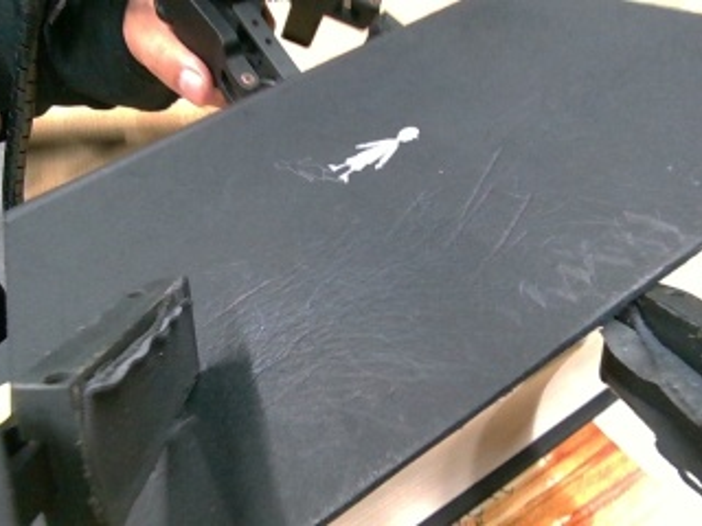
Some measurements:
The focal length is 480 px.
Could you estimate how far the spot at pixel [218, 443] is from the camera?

8.2 centimetres

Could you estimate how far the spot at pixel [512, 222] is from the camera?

10.2 centimetres

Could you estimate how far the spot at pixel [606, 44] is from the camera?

16.3 centimetres

